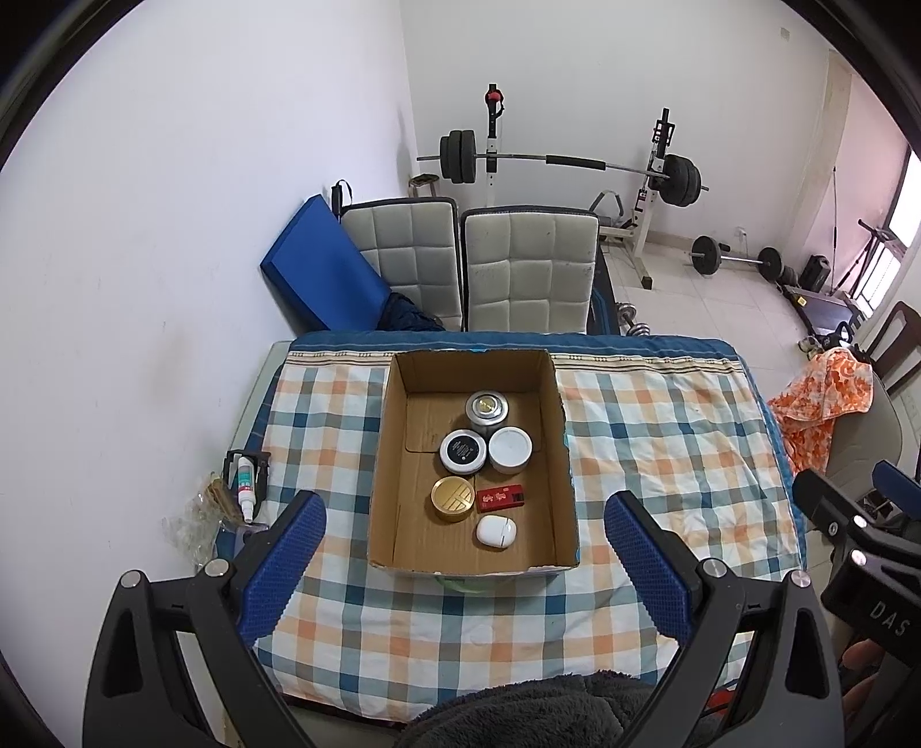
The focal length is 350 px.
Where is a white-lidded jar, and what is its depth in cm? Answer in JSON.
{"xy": [509, 450], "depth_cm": 52.8}
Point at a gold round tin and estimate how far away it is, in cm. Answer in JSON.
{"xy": [454, 497], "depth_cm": 49.5}
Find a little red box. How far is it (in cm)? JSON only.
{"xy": [501, 497], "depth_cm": 51.2}
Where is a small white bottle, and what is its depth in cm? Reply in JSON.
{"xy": [246, 487], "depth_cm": 51.7}
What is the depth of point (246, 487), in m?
0.52
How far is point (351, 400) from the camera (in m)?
0.63
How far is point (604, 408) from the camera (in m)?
0.61
